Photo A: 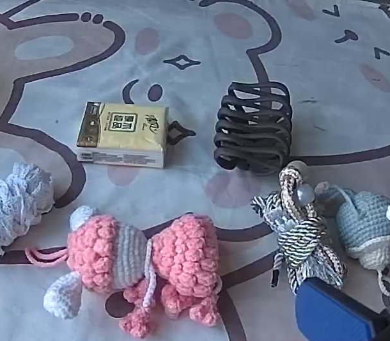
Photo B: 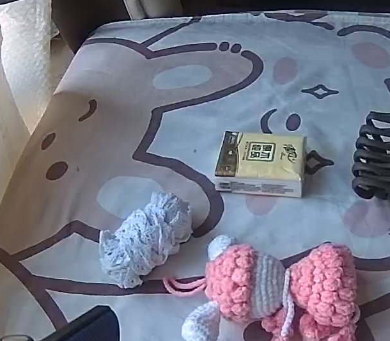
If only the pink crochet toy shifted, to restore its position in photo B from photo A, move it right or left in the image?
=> right
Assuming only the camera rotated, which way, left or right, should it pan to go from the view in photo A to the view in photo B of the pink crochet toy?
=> left
